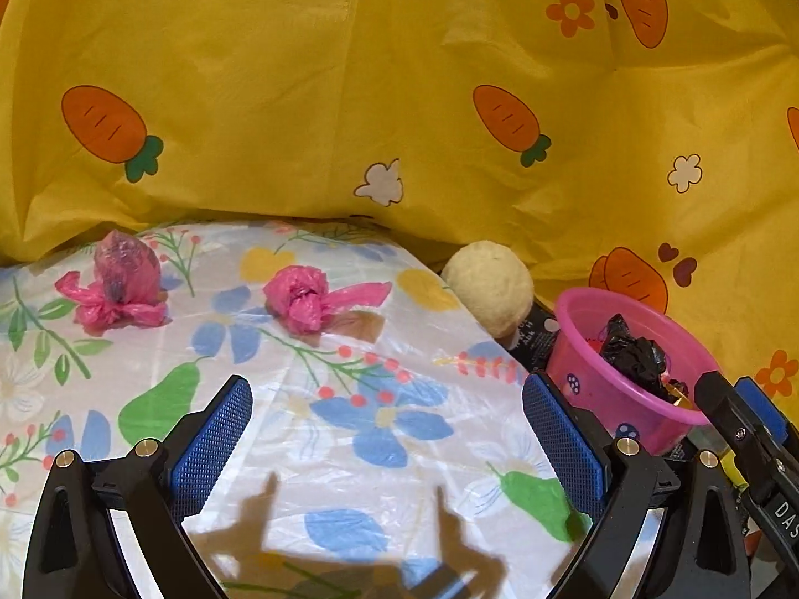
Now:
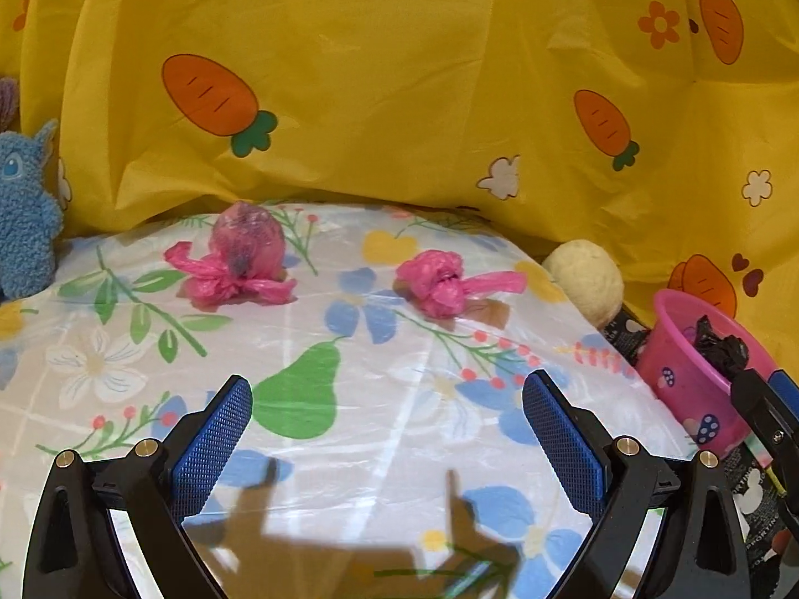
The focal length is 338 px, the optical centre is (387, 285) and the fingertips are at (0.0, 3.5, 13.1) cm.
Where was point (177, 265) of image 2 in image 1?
[67, 294]
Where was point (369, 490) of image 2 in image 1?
[211, 506]
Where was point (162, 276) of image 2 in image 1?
[62, 304]
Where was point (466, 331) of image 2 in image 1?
[331, 346]
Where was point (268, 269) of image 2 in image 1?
[142, 293]
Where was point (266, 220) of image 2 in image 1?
[133, 248]
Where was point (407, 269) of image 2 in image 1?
[270, 286]
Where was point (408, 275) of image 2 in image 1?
[270, 293]
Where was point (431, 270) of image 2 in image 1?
[285, 287]
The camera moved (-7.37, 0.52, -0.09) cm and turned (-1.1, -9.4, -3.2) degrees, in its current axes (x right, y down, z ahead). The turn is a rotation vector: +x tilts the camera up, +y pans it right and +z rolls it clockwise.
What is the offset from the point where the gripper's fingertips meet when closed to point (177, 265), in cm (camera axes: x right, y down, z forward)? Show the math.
Same point in image 1: (67, 294)
Lens distortion: too large to triangulate
Depth ≈ 24.0 cm
Right of the camera ≈ -17.3 cm
Down from the camera ≈ -1.7 cm
From the fingertips = (right, down, depth) - fingertips = (-17.3, -1.7, 24.0) - (0.0, 3.5, 13.1) = (-17.3, -5.2, 10.9) cm
Is that point where the fingertips would close? no
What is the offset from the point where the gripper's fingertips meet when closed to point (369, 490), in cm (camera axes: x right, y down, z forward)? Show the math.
Same point in image 1: (211, 506)
Lens distortion: too large to triangulate
Depth ≈ 16.4 cm
Right of the camera ≈ -1.0 cm
Down from the camera ≈ 11.5 cm
From the fingertips = (right, down, depth) - fingertips = (-1.0, 11.5, 16.4) - (0.0, 3.5, 13.1) = (-1.0, 8.0, 3.3) cm
Is that point where the fingertips would close? no
